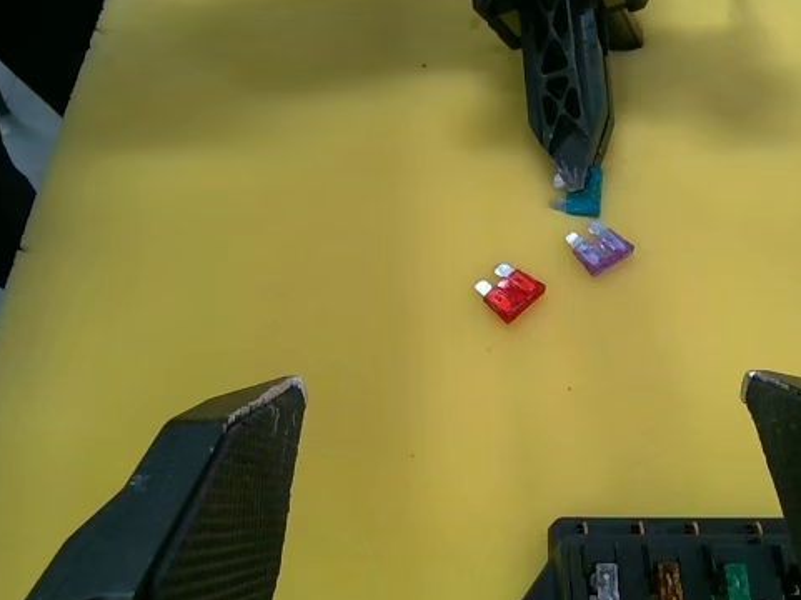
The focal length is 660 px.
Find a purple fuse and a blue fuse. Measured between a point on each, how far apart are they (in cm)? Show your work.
Purple fuse: pixel (603, 249), depth ≈ 23.4 cm
Blue fuse: pixel (580, 204), depth ≈ 24.5 cm
Offset in the image plane ≈ 1.9 cm
Depth offset = 24.5 − 23.4 = 1.1 cm
Total distance = √(offset in the image plane² + depth offset²) = √(1.9² + 1.1²) = 2.2 cm
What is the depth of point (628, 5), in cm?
26.2
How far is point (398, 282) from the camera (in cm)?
23.0
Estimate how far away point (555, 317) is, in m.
0.226
